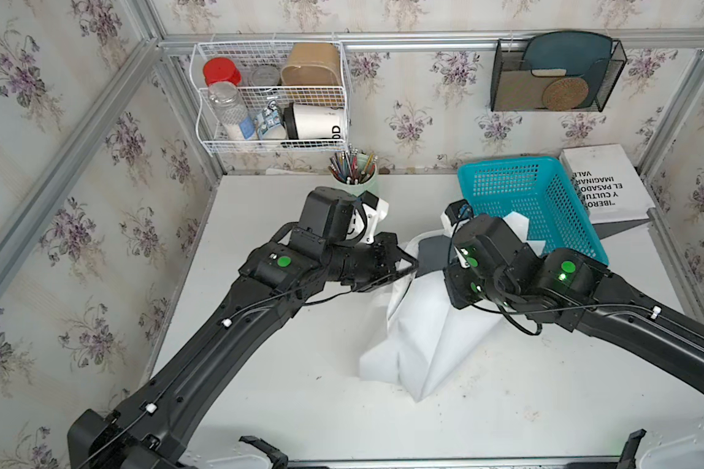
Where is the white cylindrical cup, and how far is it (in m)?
(300, 122), 0.938 m
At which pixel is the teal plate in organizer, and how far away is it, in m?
(572, 54), 0.945 m
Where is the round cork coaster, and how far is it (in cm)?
(559, 94), 99.3 cm
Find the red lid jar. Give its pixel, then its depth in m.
(217, 69), 0.940 m
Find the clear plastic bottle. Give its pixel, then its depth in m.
(229, 113), 0.933 m
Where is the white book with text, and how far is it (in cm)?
(611, 187), 108.7 cm
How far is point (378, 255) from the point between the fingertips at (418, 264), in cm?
10.1
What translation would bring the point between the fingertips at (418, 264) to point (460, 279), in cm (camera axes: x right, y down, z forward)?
5.9, 1.1, -8.9
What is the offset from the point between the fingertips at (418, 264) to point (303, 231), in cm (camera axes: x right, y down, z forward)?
-14.6, -6.0, -16.0
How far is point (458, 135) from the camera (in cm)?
119.1
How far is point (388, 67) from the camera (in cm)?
105.0
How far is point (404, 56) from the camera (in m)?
1.03
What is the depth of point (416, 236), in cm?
74.2
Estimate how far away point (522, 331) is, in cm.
59.1
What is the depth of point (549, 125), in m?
1.18
